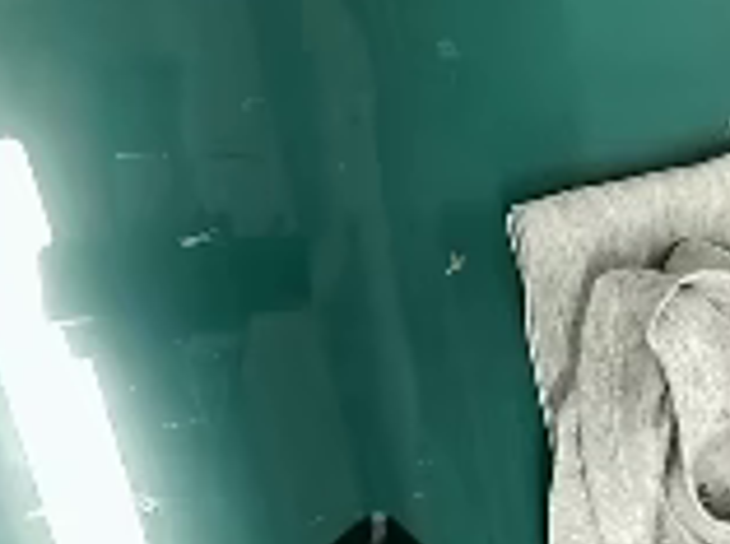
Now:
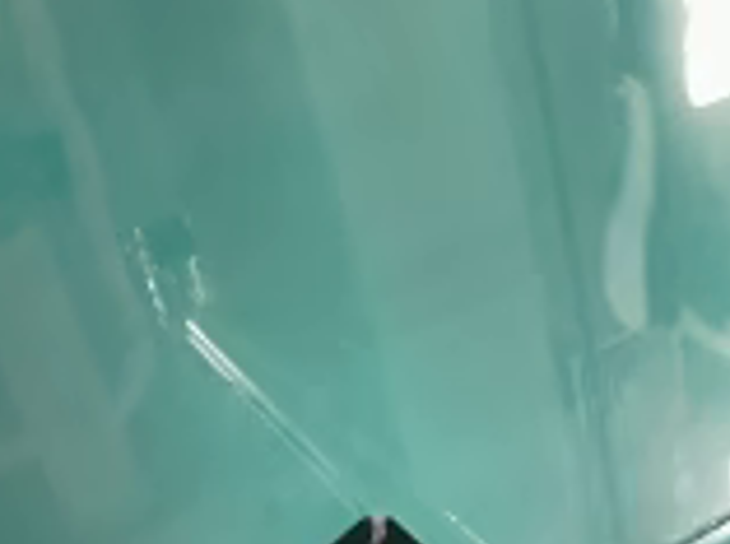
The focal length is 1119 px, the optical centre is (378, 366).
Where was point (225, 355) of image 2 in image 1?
out of view
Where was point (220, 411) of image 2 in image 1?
out of view
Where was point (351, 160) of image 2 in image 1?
out of view
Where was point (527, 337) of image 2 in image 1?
out of view
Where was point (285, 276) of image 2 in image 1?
out of view
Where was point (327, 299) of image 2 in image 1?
out of view
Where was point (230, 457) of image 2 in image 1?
out of view
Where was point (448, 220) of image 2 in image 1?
out of view
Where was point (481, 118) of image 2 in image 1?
out of view
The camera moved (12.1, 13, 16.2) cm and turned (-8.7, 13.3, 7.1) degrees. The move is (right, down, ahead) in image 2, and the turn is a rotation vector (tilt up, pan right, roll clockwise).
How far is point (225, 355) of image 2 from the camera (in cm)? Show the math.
In image 1: out of view, so can't triangulate
Depth: about 32.6 cm
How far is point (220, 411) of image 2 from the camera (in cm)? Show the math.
In image 1: out of view, so can't triangulate
Depth: about 33.1 cm
